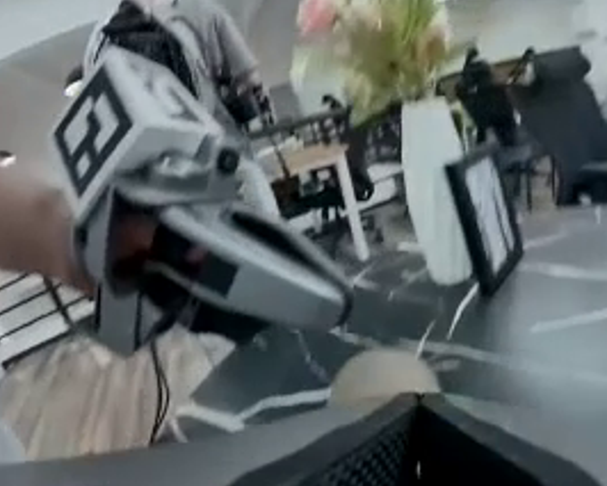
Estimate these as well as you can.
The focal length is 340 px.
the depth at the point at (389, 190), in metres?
3.324 m.
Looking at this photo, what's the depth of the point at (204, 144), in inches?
8.8 in.
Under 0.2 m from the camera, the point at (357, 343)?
Nope.
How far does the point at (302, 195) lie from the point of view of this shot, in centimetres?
252.1 cm.
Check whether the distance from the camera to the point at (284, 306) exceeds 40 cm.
Nope.
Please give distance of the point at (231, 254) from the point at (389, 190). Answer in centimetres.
331.1 cm.
